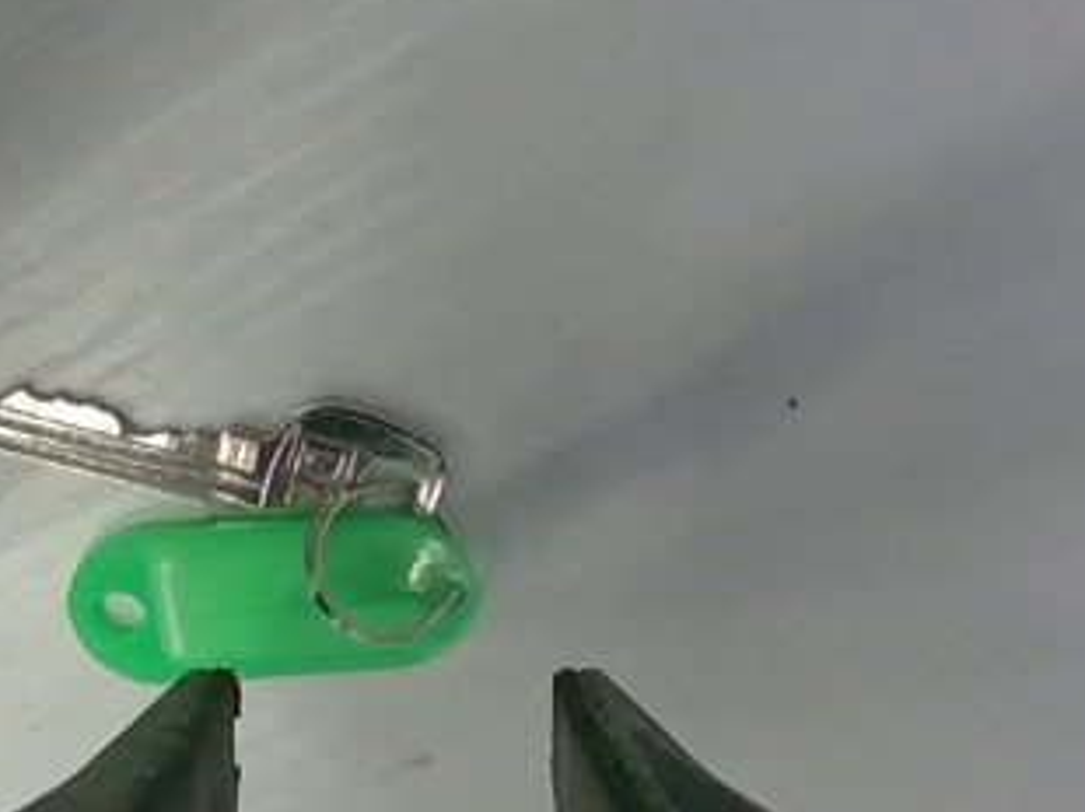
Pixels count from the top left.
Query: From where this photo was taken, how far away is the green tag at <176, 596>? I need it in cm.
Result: 16.2 centimeters.
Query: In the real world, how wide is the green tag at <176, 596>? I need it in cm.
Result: 2.0 centimeters.
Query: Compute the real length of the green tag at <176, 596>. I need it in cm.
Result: 4.9 centimeters.
